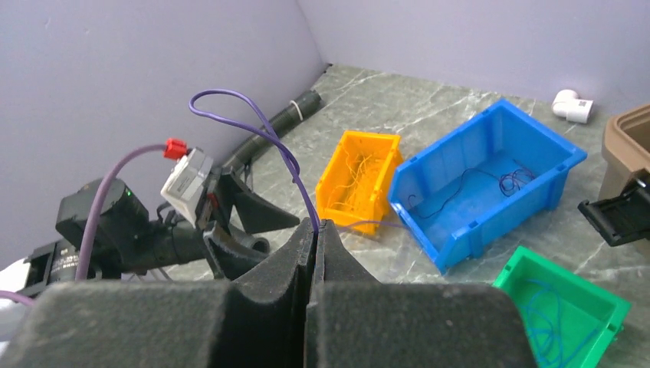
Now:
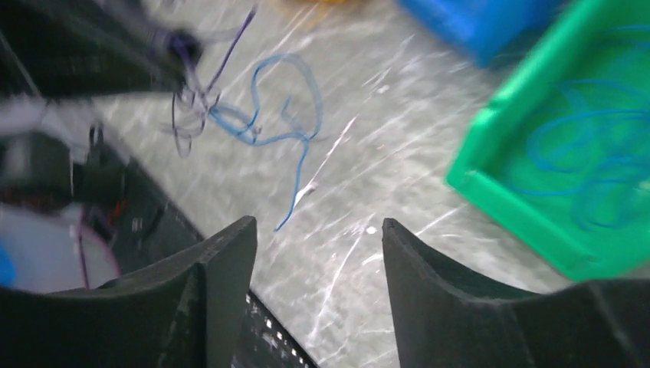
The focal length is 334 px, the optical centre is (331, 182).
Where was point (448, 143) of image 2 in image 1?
hidden
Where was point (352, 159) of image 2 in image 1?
hidden
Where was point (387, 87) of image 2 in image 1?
hidden
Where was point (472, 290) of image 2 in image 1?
on the gripper
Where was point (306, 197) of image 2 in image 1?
out of view
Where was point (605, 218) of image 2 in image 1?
out of view
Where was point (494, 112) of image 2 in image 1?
hidden
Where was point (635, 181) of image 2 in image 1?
out of view
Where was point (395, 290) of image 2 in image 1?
on the gripper
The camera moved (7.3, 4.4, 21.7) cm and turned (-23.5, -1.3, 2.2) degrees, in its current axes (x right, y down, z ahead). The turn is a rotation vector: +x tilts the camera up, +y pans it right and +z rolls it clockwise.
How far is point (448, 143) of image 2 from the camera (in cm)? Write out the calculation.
Match in image 1: hidden, so can't triangulate
Depth by eye ~ 30.1 cm
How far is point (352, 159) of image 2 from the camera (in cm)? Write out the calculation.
Match in image 1: hidden, so can't triangulate
Depth by eye ~ 33.9 cm
